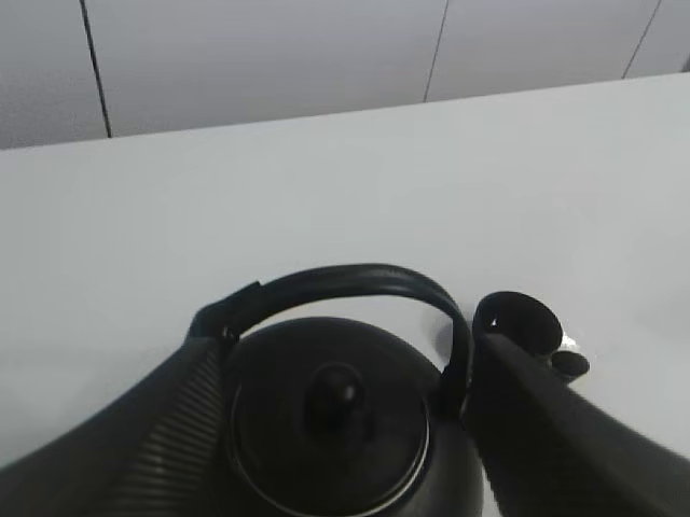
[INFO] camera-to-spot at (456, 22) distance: 0.651 m
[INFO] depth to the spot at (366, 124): 0.588 m
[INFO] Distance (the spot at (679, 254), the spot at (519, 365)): 0.426 m
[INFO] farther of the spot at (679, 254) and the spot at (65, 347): The spot at (679, 254)
